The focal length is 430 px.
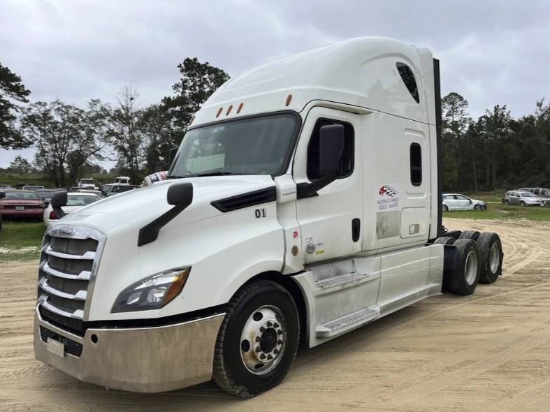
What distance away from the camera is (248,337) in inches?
146

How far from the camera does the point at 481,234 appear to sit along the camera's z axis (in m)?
8.54

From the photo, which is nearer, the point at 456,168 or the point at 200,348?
the point at 200,348

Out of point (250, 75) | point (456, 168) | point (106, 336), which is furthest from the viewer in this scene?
point (456, 168)

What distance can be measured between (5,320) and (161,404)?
3.68 meters

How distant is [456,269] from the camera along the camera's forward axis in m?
7.20

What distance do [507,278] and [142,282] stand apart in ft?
26.9

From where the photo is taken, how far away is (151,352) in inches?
123

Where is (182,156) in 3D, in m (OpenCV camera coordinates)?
(-1.11, -0.60, 5.21)

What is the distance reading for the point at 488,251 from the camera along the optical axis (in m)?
8.22

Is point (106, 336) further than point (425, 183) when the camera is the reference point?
No

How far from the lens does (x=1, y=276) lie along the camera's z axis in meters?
9.18

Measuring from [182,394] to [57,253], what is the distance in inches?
65.3

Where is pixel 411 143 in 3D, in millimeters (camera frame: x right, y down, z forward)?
(1853, -851, 5886)

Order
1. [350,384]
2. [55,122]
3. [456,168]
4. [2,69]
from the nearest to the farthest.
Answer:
[350,384] → [2,69] → [55,122] → [456,168]

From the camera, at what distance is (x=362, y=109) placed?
16.4ft

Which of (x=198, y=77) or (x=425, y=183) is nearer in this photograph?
(x=425, y=183)

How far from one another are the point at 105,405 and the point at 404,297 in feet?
12.3

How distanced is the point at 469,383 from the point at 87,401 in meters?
3.45

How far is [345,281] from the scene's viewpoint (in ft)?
15.3

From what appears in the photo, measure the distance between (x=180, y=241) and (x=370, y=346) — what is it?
9.23 feet

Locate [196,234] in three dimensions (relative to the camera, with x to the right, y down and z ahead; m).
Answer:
(-0.64, 0.24, 3.53)

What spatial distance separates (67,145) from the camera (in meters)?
55.3
